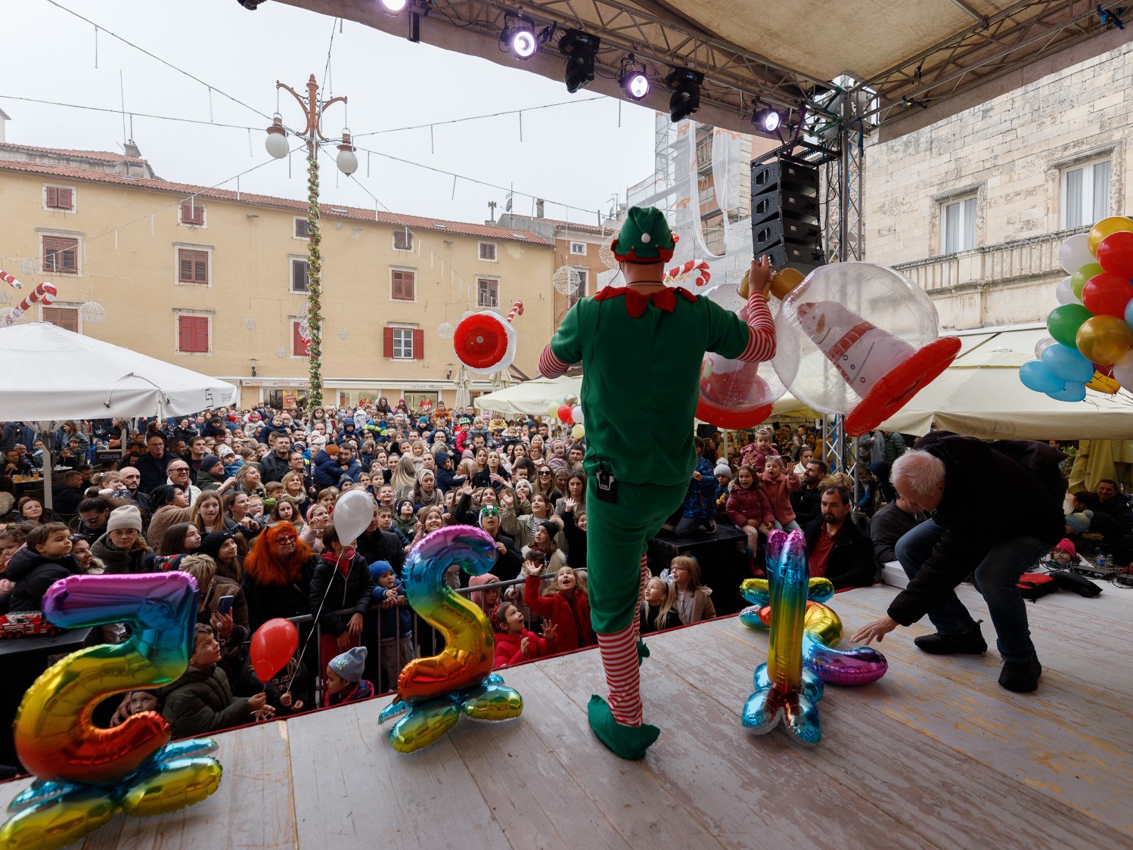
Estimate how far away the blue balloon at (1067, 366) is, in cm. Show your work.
Endpoints: (1044, 349), (1091, 378)
Physical size ≈ 28.1 cm
Size in the image = √((1091 − 1044)² + (378 − 349)²) = 55 px
Focal length ≈ 640 px
Depth = focal length × physical size ÷ size in the image = 640 × 28.1 ÷ 55 = 327.0 cm
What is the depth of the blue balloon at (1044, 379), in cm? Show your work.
Endpoints: (1023, 363), (1057, 391)
Physical size ≈ 23.7 cm
Size in the image = √((1057 − 1023)² + (391 − 363)²) = 44 px
Depth = focal length × physical size ÷ size in the image = 640 × 23.7 ÷ 44 = 344.7 cm
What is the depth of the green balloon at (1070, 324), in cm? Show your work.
Endpoints: (1079, 304), (1059, 342)
Physical size ≈ 21.8 cm
Size in the image = √((1079 − 1059)² + (342 − 304)²) = 43 px
Depth = focal length × physical size ÷ size in the image = 640 × 21.8 ÷ 43 = 324.5 cm
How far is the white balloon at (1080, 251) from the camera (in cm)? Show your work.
Endpoints: (1059, 263), (1092, 252)
Physical size ≈ 17.5 cm
Size in the image = √((1092 − 1059)² + (263 − 252)²) = 35 px
Depth = focal length × physical size ÷ size in the image = 640 × 17.5 ÷ 35 = 320.0 cm
